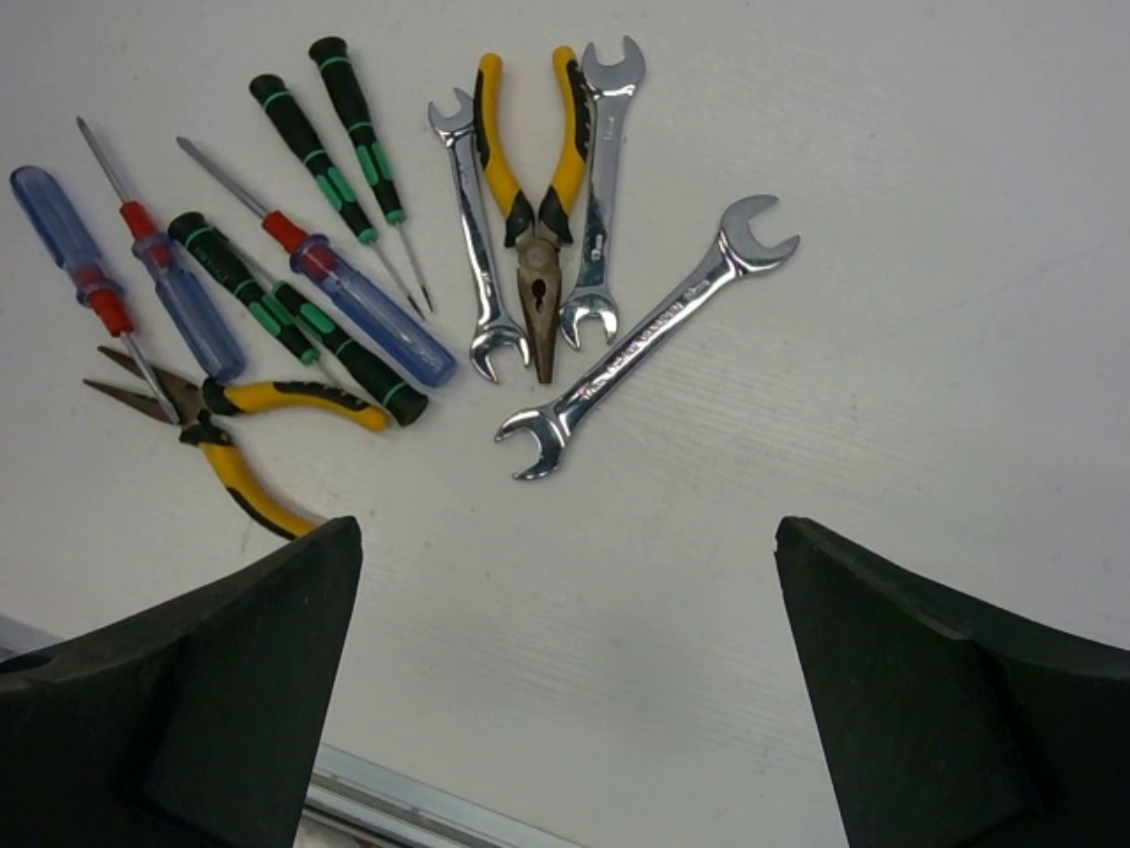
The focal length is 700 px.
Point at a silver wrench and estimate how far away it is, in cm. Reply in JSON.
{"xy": [497, 331], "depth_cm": 33.9}
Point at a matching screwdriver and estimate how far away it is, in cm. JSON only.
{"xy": [186, 301], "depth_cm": 33.7}
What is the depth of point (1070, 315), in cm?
32.6
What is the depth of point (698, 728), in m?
0.33
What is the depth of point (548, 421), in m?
0.34
